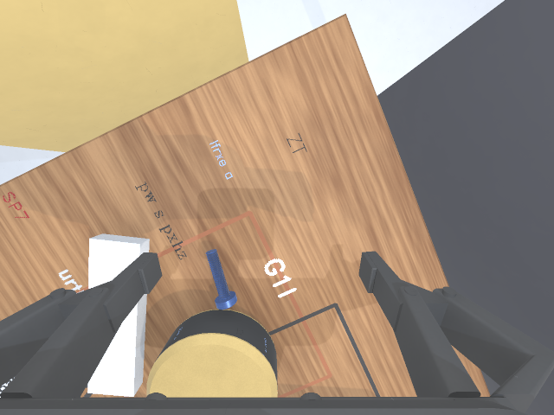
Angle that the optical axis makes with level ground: 82°
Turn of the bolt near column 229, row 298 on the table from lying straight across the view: 76°
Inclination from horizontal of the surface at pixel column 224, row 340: 46°
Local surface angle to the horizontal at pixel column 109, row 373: 0°
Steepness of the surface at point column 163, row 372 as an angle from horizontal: 1°
